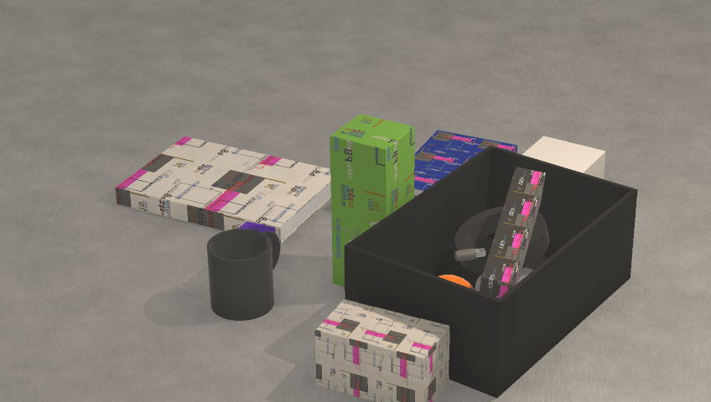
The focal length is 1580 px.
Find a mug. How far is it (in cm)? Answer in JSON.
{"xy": [242, 273], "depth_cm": 178.6}
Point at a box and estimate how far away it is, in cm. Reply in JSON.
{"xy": [381, 354], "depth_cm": 163.9}
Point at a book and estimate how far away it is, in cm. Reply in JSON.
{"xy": [227, 188], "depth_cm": 204.9}
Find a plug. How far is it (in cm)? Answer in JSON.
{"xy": [469, 254], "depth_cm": 180.4}
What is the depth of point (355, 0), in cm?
269.5
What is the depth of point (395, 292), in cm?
170.5
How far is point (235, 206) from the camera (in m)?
2.005
